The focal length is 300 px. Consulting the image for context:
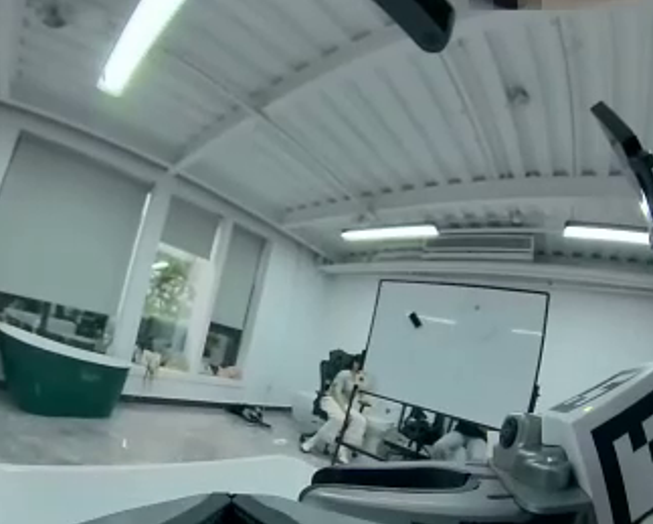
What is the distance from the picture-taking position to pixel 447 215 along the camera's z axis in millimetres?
3694

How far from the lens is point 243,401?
3913 mm

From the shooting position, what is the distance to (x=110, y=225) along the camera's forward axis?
2.787m

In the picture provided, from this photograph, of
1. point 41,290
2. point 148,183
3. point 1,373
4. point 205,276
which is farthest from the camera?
point 205,276

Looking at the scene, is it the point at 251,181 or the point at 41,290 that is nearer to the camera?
the point at 41,290

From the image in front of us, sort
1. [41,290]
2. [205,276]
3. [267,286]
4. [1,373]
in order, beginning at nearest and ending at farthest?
[1,373], [41,290], [205,276], [267,286]

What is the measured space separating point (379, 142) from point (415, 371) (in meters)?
1.893

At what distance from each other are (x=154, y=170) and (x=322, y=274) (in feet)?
10.256

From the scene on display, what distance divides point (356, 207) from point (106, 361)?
3120 mm

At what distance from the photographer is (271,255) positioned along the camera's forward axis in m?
4.479

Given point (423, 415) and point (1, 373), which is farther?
point (423, 415)

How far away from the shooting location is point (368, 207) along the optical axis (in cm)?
359.5

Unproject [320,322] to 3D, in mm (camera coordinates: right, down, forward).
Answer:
(-81, 1024, 5275)

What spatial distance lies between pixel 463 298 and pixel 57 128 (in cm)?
390.3

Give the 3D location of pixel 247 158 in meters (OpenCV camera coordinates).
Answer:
(-0.783, -1.122, 3.255)

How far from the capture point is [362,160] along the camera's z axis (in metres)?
3.098

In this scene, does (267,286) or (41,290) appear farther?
(267,286)

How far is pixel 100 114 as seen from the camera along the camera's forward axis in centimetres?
246.4

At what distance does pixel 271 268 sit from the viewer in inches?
175.43

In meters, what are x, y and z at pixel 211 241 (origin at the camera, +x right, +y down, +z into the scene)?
(-1.439, -0.304, 3.796)

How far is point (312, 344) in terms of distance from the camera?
16.791 ft

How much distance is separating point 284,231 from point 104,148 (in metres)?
2.563

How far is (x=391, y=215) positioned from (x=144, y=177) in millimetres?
2907
